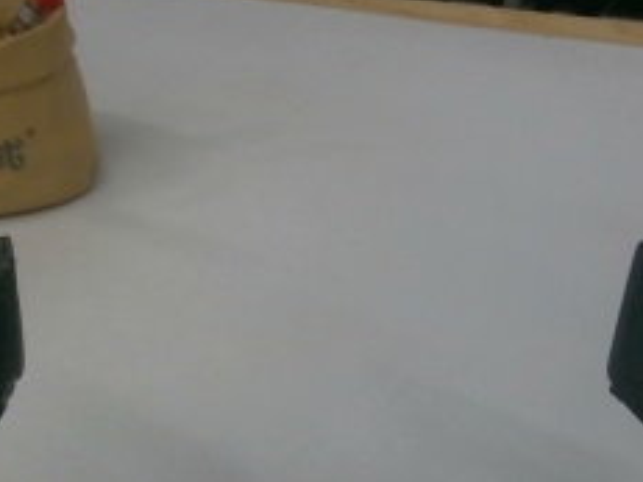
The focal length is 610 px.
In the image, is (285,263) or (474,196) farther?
(474,196)

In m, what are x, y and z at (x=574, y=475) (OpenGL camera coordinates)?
(0.065, -0.061, -0.166)

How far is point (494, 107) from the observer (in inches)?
12.67

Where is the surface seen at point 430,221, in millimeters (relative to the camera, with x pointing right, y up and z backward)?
(43, 8, -249)

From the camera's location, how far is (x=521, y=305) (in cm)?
21.3

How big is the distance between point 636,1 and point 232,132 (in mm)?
1734

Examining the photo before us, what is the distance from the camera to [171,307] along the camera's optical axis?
0.21 meters

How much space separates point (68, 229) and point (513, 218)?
18.2 cm

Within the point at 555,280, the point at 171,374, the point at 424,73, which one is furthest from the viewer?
the point at 424,73

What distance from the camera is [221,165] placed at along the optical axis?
0.28 metres

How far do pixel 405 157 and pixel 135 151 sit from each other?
0.13 m

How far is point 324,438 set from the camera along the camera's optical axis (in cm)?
17.3

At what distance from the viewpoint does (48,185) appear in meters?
0.25

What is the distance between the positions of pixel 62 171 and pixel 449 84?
0.692ft

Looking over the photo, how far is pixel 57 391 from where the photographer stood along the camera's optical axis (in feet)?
0.60

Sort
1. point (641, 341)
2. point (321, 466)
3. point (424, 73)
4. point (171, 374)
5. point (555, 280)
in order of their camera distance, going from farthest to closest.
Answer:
point (424, 73), point (555, 280), point (171, 374), point (321, 466), point (641, 341)

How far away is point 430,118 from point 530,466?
0.620ft

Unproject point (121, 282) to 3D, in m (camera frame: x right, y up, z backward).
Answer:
(-0.075, -0.016, -0.220)

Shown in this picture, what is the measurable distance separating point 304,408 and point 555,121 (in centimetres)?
20.6

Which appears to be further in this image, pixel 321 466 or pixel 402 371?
pixel 402 371

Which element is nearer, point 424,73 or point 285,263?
point 285,263

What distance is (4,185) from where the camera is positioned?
23.8cm

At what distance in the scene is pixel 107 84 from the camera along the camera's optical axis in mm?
350
